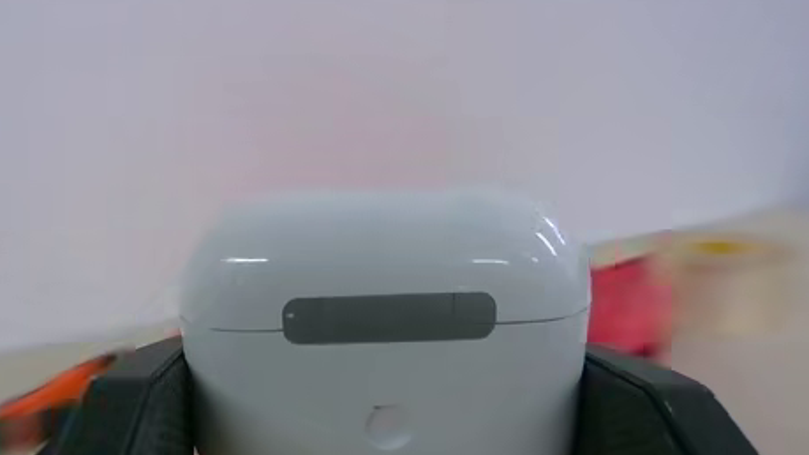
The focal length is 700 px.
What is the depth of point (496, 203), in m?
0.085
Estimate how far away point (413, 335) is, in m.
0.084
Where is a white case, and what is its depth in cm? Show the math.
Location: (385, 350)
Opposite edges: (186, 355), (584, 349)
Size in pixels = sqrt((584 - 186)^2 + (355 - 349)^2) = 398 px
Real size: about 5.0 cm
Depth = focal length * real size / size in pixels = 700 * 5.0 / 398 = 8.8 cm
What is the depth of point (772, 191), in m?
0.827
